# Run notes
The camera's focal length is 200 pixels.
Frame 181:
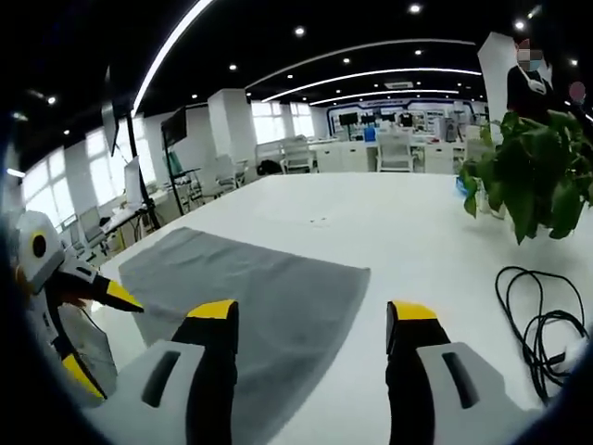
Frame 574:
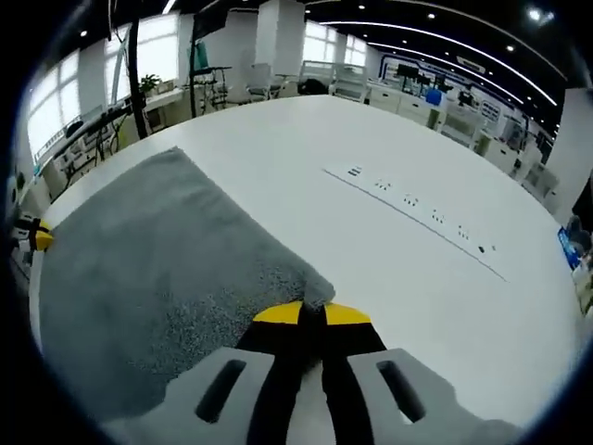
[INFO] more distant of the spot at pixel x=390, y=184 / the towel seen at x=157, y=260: The spot at pixel x=390, y=184
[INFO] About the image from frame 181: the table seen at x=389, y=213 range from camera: 0.5 metres
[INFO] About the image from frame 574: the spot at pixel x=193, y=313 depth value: 0.1 metres
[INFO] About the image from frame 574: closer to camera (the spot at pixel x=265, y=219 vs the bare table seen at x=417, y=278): The bare table seen at x=417, y=278
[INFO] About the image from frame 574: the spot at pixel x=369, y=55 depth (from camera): 4.5 metres
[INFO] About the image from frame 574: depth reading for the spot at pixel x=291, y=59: 3.1 metres
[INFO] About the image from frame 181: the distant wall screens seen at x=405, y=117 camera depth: 4.8 metres
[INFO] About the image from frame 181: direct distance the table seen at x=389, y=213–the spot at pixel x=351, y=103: 6.7 metres
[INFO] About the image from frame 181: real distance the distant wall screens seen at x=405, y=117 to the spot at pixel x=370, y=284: 6.2 metres
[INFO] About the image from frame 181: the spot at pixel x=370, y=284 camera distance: 0.3 metres
